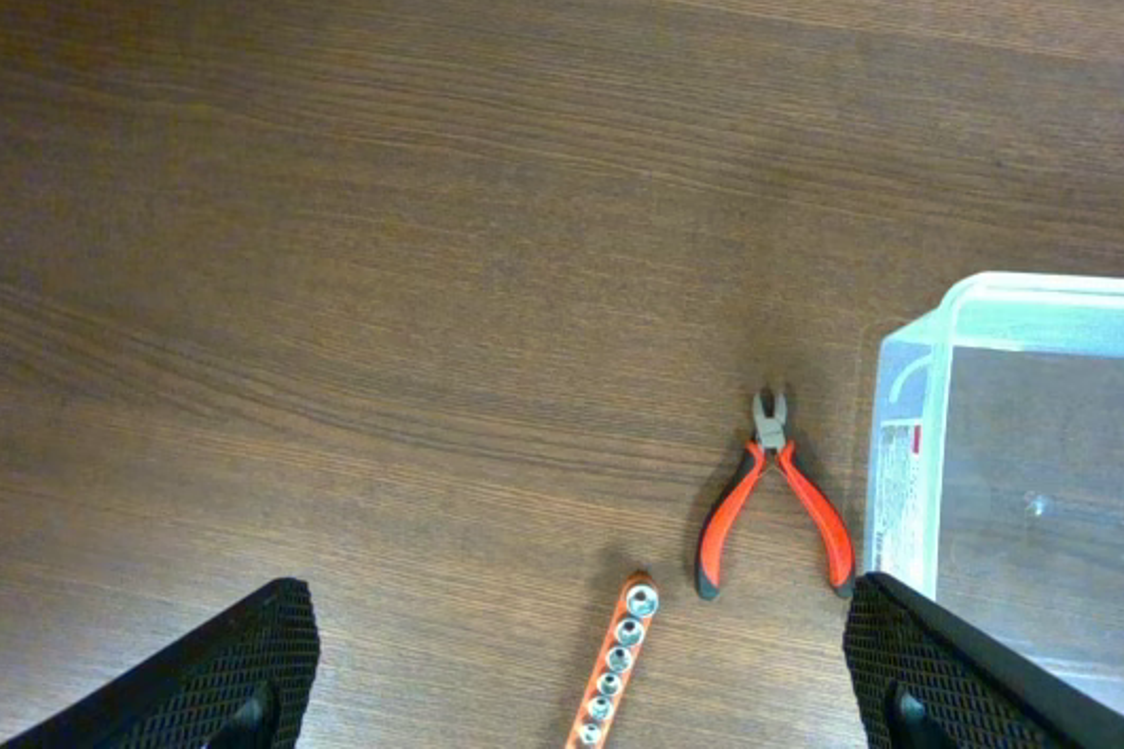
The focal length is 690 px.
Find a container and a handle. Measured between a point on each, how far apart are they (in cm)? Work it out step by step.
Container: at (1065, 483), depth ≈ 35.3 cm
Handle: at (733, 498), depth ≈ 35.0 cm
Gap across the image ≈ 17.4 cm
Depth gap = 35.3 − 35.0 = 0.3 cm
Total distance = √(gap across the image² + depth gap²) = √(17.4² + 0.3²) = 17.4 cm
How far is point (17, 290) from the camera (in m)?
0.394
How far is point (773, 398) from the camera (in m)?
0.366
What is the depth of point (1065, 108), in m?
0.373
